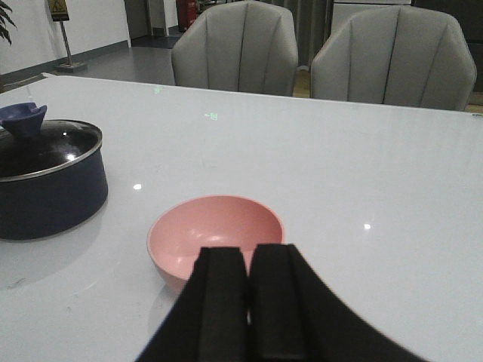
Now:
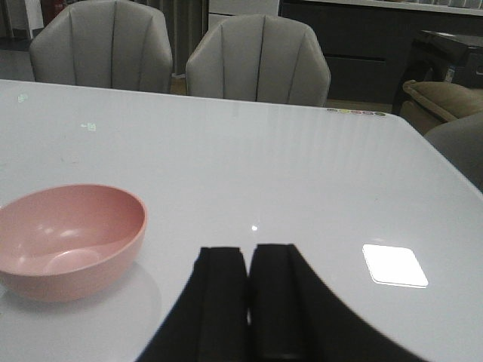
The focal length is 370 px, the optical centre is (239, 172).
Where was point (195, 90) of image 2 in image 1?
[319, 89]
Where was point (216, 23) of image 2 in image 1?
[346, 19]
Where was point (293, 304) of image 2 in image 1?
on the gripper
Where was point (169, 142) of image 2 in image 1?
[296, 149]
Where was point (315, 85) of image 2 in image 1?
[456, 83]
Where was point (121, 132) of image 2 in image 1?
[252, 138]
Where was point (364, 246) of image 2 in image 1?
out of view
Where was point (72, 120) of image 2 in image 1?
[209, 125]
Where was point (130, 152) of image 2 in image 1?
[260, 159]
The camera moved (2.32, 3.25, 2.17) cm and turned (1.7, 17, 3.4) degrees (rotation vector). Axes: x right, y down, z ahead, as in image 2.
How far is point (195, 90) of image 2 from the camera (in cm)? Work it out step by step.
Match in image 1: (319, 89)
Lens distortion: small
Without the rotation = (319, 89) rotated by (-1.7, -17, -3.4) degrees = (203, 101)
Disparity in y = 101 − 90 = 11 px
Pixels from centre = 101 − 172 = -71 px
Depth = (focal length × move down − pixels from centre × move ahead) / disparity = (370 × 3.25 − (-71) × 2.17) / 11 = (1202.5 − (-154.07)) / 11 = 1356.57 / 11 = 123.3 cm
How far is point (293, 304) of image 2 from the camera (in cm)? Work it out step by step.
Match in image 1: it moves with the camera, so can't triangulate
Estimated depth ≈ 9.5 cm
